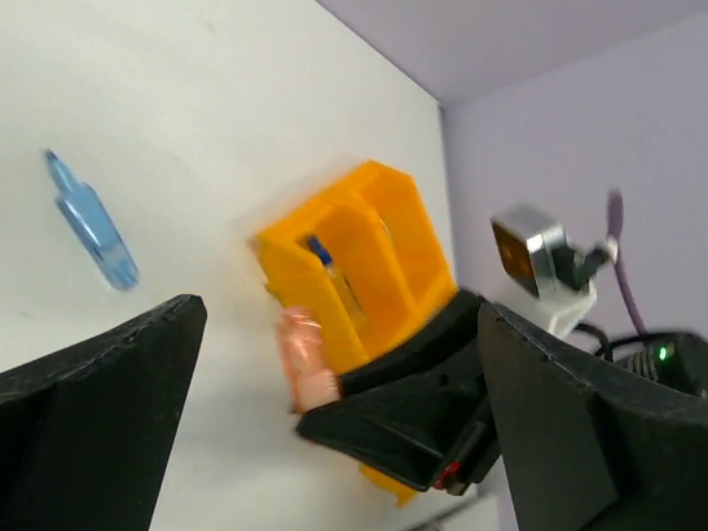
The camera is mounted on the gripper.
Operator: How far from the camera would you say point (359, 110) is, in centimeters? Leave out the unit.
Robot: 73.1
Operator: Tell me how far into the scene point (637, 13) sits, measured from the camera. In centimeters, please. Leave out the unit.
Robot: 74.8
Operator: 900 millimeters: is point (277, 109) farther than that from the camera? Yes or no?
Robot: No.
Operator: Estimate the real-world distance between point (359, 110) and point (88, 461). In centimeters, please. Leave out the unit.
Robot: 69.3
